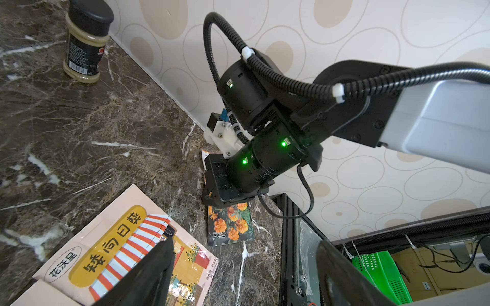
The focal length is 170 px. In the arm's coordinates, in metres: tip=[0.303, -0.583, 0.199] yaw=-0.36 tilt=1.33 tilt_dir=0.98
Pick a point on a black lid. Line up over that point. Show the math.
Black lid: pixel (90, 14)
Where the gripper would land: (130, 290)
Error right in the picture ≈ -0.169 m
Error up in the picture ≈ 0.209 m
Picture right, in the arm's axes = (cos(yaw), sin(yaw)) = (cos(-0.36), sin(-0.36)) = (0.936, -0.352)
Picture up, in the arm's axes = (-sin(yaw), cos(yaw)) = (0.352, 0.936)
Move = error right · picture right + error up · picture up = -0.169 · (0.936, -0.352) + 0.209 · (0.352, 0.936) = (-0.085, 0.255) m
Goal = tip + move = (0.303, -0.583) + (-0.085, 0.255) = (0.218, -0.328) m
Length of the move = √((-0.085)² + 0.255²) = 0.269 m
Lined up before moving (within 0.02 m)? 0.269 ≥ 0.02, so no
